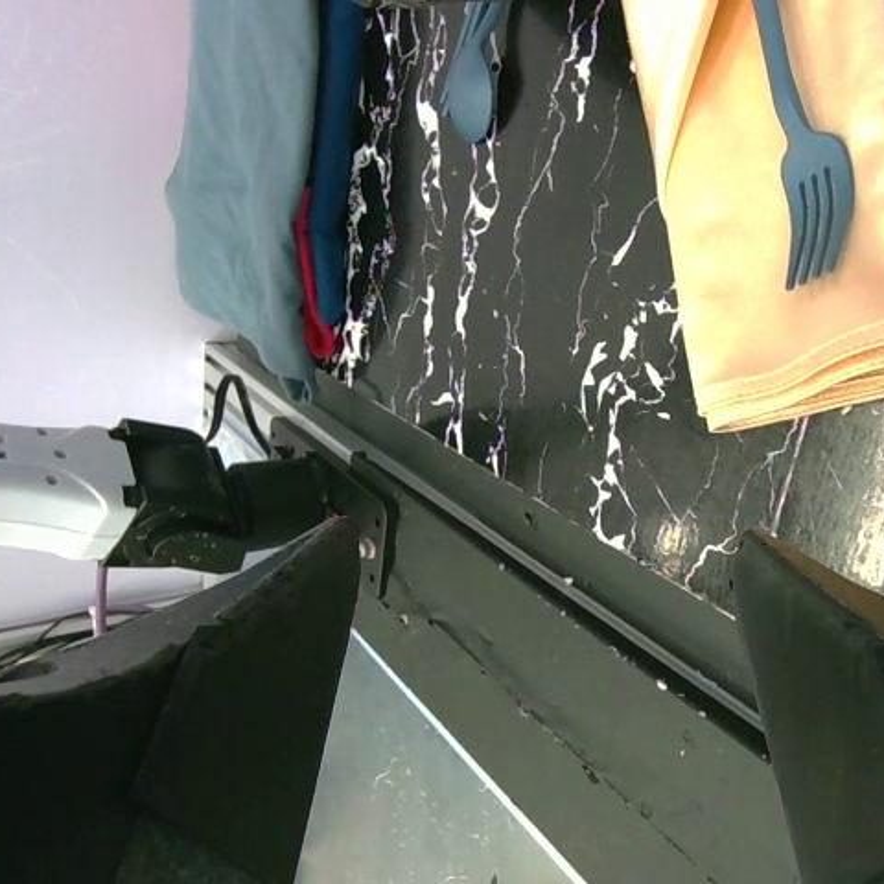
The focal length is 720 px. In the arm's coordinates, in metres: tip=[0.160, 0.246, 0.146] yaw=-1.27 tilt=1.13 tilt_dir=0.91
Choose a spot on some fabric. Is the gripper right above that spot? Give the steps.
Fabric: pixel (851, 339)
Spot straight below the gripper: (857, 496)
Gap right in the picture ~ 0.015 m
Gap up in the picture ~ 0.047 m
Picture right, in the arm's axes = (cos(yaw), sin(yaw)) = (cos(-1.27), sin(-1.27)) = (0.296, -0.955)
Picture up, in the arm's axes = (-sin(yaw), cos(yaw)) = (0.955, 0.296)
Move = gap right * picture right + gap up * picture up = 0.015 * (0.296, -0.955) + 0.047 * (0.955, 0.296) = (0.049, 0.000) m
Target = tip + move = (0.160, 0.246) + (0.049, 0.000) = (0.209, 0.246) m
Distance to move = sqrt(0.049**2 + 0.000**2) = 0.049 m
Lined up (within 0.02 m)? 0.049 >= 0.02, so no
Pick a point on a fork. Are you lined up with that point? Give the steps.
Fork: pixel (818, 166)
Spot straight below the gripper: (857, 496)
Gap right in the picture ~ -0.001 m
Gap up in the picture ~ 0.101 m
Picture right, in the arm's axes = (cos(yaw), sin(yaw)) = (cos(-1.27), sin(-1.27)) = (0.296, -0.955)
Picture up, in the arm's axes = (-sin(yaw), cos(yaw)) = (0.955, 0.296)
Move = gap right * picture right + gap up * picture up = -0.001 * (0.296, -0.955) + 0.101 * (0.955, 0.296) = (0.096, 0.031) m
Target = tip + move = (0.160, 0.246) + (0.096, 0.031) = (0.256, 0.277) m
Distance to move = sqrt(0.096**2 + 0.031**2) = 0.101 m
Lined up (within 0.02 m)? 0.101 >= 0.02, so no
